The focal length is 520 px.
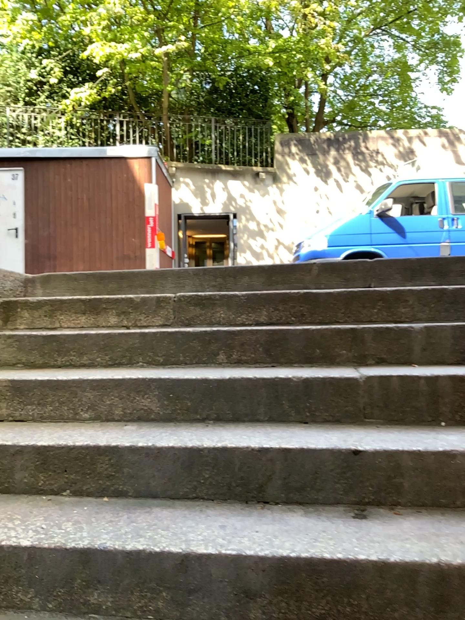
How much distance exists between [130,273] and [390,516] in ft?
6.27

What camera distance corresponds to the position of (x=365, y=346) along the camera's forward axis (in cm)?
213

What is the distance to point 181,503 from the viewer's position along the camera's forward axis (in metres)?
1.52

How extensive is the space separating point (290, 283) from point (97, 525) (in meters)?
1.68

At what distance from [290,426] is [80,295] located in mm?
1430

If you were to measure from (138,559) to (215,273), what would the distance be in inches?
70.3

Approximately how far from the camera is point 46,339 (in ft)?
7.79

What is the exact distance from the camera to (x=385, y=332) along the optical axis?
84.5 inches

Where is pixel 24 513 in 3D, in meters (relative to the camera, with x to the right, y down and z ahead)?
(-0.59, 0.58, 1.47)

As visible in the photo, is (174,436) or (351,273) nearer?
(174,436)

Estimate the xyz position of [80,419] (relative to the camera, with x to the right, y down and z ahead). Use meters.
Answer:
(-0.57, 0.41, 1.94)

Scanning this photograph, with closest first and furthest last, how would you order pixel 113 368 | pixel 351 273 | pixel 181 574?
pixel 181 574 → pixel 113 368 → pixel 351 273

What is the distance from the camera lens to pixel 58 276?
9.50ft

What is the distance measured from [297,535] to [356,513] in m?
0.25

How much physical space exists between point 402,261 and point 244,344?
1010mm

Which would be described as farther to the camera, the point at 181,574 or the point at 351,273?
the point at 351,273

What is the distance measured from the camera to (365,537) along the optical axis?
1.26 meters

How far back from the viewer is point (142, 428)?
1.79 m

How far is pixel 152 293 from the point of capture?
268cm

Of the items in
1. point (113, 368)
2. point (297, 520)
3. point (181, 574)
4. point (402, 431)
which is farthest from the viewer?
point (113, 368)

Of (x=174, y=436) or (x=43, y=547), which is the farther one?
(x=174, y=436)

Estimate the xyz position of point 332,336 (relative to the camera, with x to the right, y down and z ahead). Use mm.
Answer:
(411, 119, 2170)

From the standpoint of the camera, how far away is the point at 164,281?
280 cm
